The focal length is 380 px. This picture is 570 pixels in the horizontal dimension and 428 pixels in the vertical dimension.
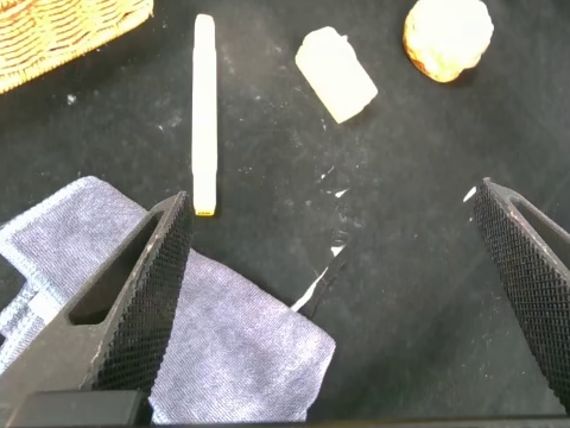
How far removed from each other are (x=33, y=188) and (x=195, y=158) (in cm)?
9.5

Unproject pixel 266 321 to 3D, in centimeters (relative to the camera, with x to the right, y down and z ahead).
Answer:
(-1.0, 6.1, 22.0)

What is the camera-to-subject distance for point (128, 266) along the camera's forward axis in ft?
0.29

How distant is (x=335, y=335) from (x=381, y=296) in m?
0.05

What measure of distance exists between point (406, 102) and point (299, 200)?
0.15 m

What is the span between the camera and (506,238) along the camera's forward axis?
98mm

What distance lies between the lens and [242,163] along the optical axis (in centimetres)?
27.8

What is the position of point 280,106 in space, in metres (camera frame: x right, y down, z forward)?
(-0.003, -0.084, 0.301)

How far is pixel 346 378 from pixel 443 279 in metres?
0.11

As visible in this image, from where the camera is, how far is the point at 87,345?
70 mm

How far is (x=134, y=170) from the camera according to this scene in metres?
0.25

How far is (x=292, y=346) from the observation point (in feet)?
0.72

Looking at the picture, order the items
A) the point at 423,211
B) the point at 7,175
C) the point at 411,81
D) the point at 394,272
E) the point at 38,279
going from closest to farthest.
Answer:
1. the point at 38,279
2. the point at 7,175
3. the point at 394,272
4. the point at 423,211
5. the point at 411,81

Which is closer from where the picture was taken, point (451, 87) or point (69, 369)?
point (69, 369)

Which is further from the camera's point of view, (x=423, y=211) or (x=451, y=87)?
(x=451, y=87)

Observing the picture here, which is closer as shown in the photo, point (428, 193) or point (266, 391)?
point (266, 391)

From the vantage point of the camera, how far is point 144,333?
85 mm

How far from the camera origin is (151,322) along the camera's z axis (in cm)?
8.8

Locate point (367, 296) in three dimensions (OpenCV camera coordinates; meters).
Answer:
(0.061, 0.060, 0.279)

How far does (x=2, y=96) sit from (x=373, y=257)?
266 millimetres

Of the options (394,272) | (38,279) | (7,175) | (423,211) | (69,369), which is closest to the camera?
(69,369)

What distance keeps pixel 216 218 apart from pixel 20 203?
0.11 metres

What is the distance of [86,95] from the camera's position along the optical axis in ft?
0.84
